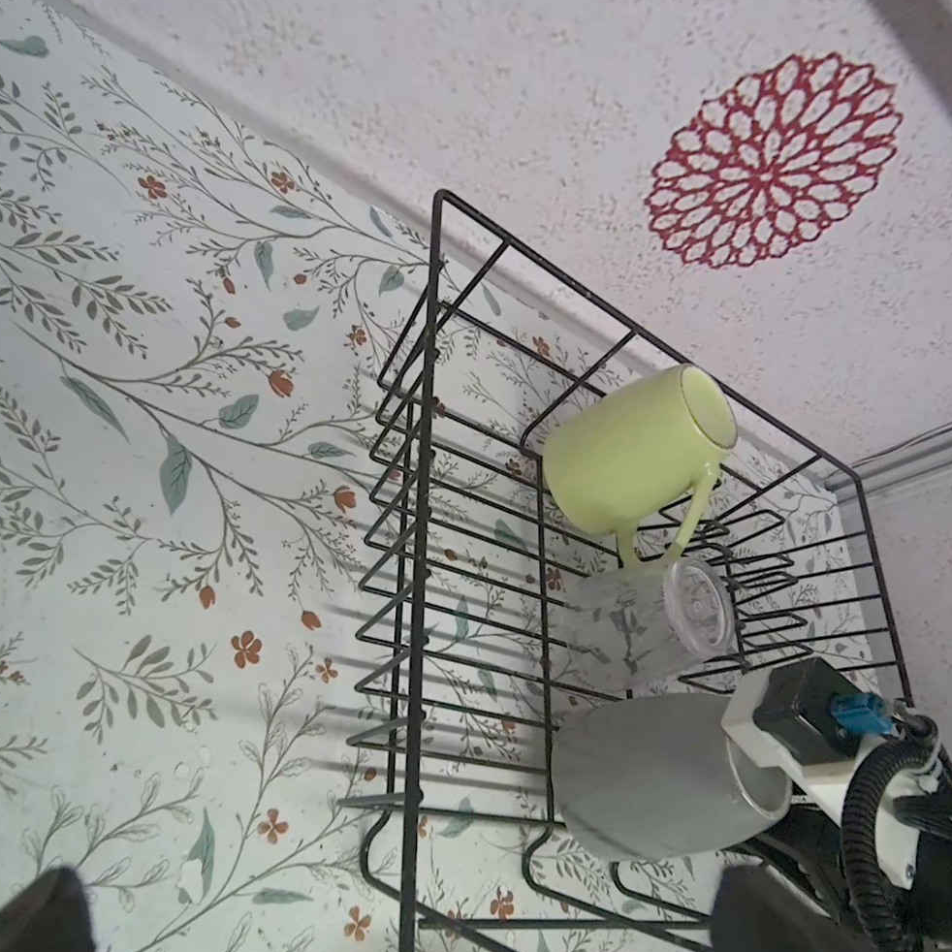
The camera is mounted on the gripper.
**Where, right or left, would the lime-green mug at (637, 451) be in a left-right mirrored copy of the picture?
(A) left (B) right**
A

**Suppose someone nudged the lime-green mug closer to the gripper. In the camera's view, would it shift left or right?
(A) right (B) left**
B

